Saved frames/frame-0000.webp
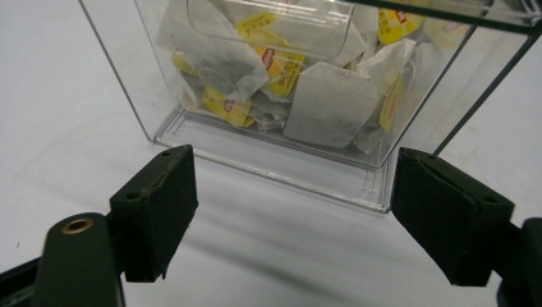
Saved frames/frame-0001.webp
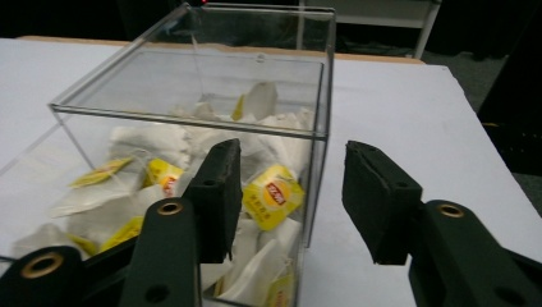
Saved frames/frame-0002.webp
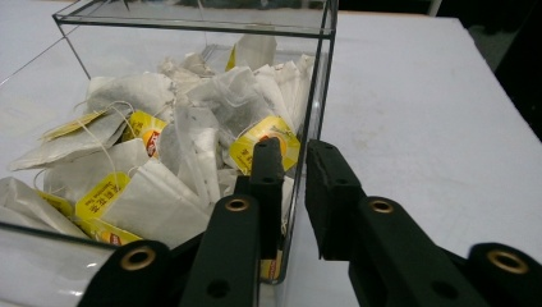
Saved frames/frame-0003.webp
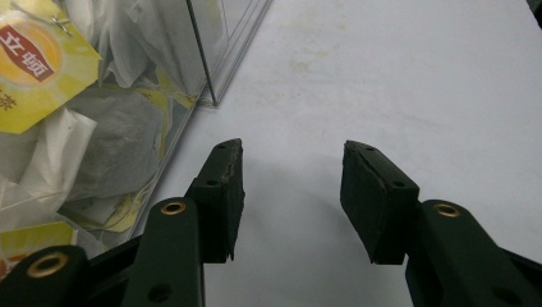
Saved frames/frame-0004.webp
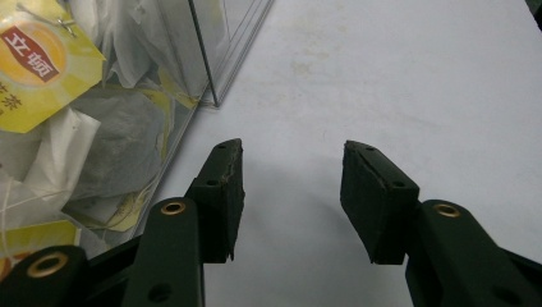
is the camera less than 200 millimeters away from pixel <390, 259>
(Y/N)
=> Y
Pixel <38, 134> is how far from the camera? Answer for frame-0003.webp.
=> 78 millimeters
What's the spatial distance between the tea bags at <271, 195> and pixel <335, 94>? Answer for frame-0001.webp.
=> 230 millimeters
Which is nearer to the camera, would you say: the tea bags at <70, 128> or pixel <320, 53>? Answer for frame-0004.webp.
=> the tea bags at <70, 128>
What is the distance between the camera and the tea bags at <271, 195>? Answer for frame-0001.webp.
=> 166 millimeters
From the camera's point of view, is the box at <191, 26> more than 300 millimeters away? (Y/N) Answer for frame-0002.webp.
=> N
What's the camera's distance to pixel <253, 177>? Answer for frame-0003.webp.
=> 125 millimeters
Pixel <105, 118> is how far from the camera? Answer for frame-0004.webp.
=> 89 millimeters
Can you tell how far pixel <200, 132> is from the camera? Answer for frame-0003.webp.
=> 140 millimeters
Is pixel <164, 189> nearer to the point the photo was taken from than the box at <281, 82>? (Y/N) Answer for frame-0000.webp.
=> Y
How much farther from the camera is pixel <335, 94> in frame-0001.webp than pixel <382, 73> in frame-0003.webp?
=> 195 millimeters
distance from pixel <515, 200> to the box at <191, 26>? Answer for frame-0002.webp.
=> 240 millimeters
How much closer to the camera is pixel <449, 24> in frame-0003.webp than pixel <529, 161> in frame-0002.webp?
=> 33 millimeters
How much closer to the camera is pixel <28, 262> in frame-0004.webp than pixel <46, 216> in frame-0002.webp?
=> 56 millimeters
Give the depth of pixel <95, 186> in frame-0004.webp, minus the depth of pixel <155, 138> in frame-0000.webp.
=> -96 millimeters
